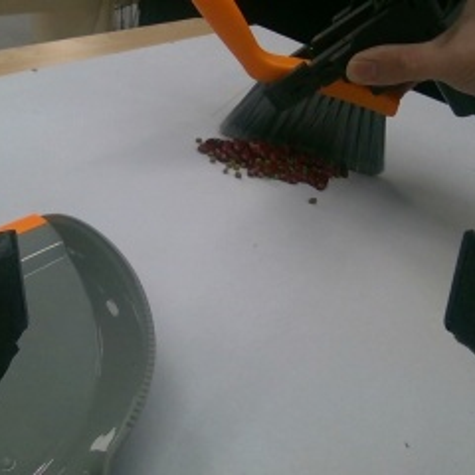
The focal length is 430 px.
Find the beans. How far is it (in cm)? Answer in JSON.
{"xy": [266, 159], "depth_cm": 35.5}
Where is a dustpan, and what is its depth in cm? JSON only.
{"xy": [68, 327], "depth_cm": 20.7}
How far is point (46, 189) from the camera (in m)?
0.282
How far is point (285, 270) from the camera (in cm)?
26.5
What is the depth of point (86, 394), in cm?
18.3
